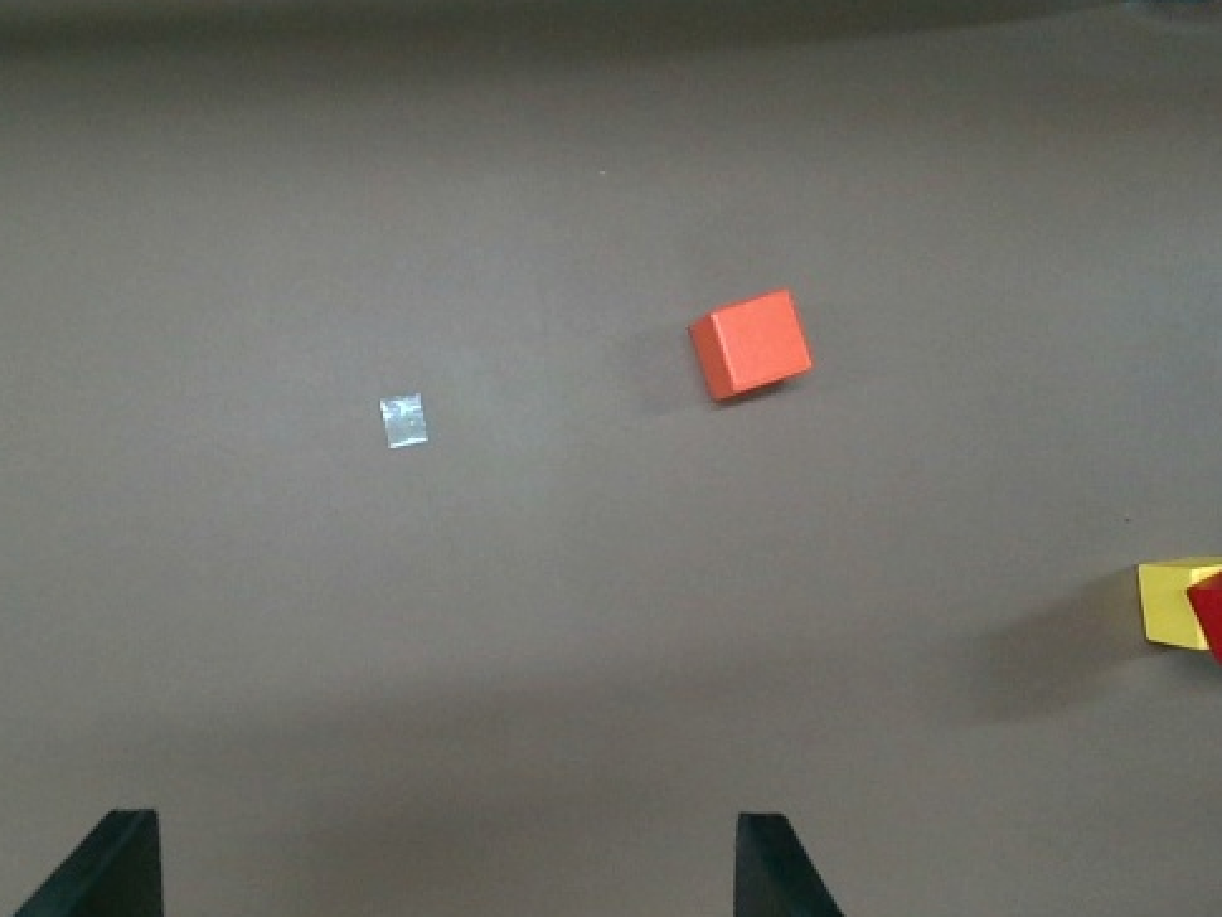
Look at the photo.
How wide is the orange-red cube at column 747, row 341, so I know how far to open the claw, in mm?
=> The breadth of the orange-red cube at column 747, row 341 is about 63 millimetres.
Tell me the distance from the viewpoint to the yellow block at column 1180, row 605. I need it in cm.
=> The estimated depth of the yellow block at column 1180, row 605 from the camera is 59.1 centimetres.
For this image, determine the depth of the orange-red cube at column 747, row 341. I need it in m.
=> In this image, the depth of the orange-red cube at column 747, row 341 is roughly 0.561 metres.
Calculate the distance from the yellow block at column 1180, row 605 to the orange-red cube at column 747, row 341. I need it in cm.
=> The actual distance between the yellow block at column 1180, row 605 and the orange-red cube at column 747, row 341 is close to 31.6 centimetres.
